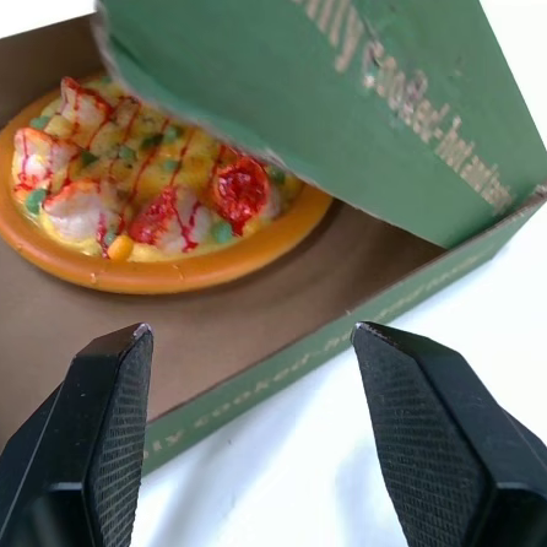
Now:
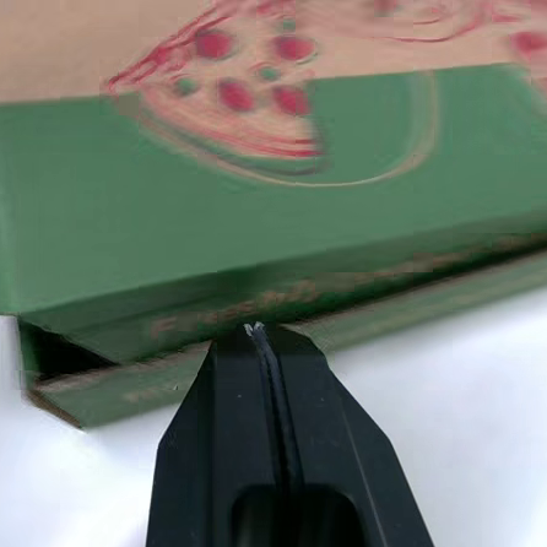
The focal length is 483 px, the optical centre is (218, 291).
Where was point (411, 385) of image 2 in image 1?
[327, 422]
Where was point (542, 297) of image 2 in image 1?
[415, 318]
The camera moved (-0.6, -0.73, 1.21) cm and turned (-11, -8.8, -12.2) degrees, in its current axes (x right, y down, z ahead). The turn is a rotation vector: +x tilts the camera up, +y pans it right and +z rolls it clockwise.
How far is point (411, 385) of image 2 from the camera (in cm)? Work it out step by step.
Match in image 1: (327, 422)
Lens distortion: small
Corrected for the turn = (327, 422) rotated by (11, 8.8, 12.2) degrees = (381, 358)
Shift in x = 381 - 411 = -30 px
Pixels from centre = 381 - 218 = 163 px
Depth = (focal length * move right - pixels from centre * move ahead) / shift = (483 * (-0.6) - 163 * 1.21) / (-30) = (-289.8 - 197.23) / (-30) = -487.03 / (-30) = 16.2 cm
